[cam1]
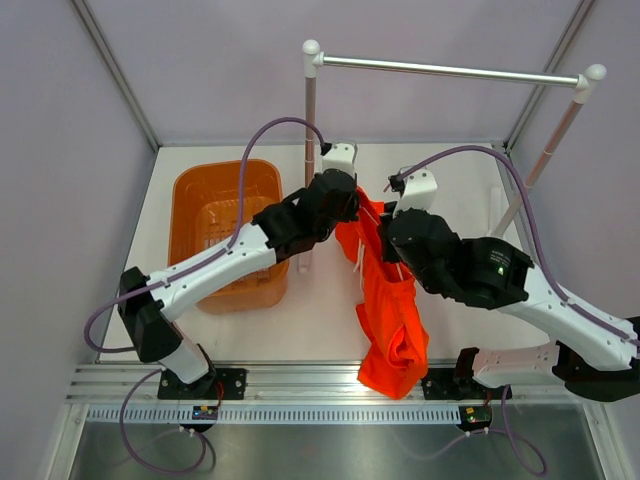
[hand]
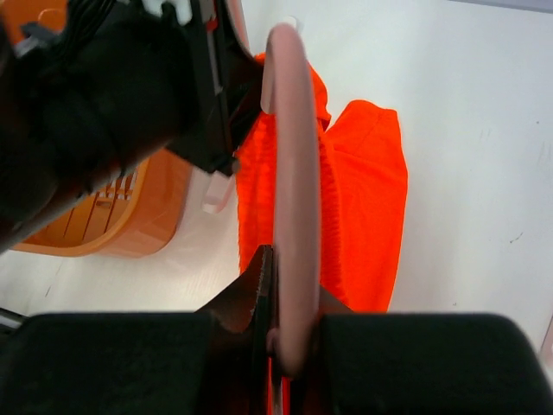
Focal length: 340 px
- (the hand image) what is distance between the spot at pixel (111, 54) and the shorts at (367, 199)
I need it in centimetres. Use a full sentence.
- The actual distance between the spot at pixel (111, 54) and the shorts at (367, 199) is close to 38.5 centimeters.
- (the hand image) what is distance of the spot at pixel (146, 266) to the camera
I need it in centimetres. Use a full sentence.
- The distance from the camera to the spot at pixel (146, 266) is 50.7 centimeters.
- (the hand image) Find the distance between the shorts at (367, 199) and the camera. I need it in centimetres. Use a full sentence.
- The estimated depth of the shorts at (367, 199) from the camera is 46.6 centimeters.
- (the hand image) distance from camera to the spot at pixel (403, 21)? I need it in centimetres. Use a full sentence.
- The camera is separated from the spot at pixel (403, 21) by 58.8 centimeters.
